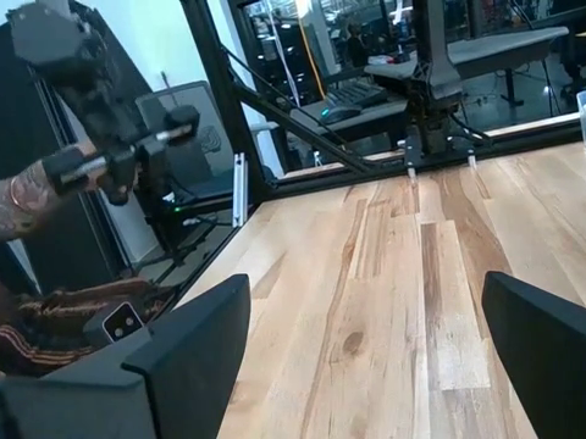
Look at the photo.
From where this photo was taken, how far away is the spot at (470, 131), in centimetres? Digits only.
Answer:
71.8
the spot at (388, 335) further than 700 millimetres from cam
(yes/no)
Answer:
No
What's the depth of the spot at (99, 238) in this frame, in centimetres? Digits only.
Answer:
211.1
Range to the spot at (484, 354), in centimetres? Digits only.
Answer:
29.2
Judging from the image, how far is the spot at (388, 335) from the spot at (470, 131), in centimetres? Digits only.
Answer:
52.2
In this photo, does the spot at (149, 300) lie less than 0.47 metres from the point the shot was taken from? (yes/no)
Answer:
No
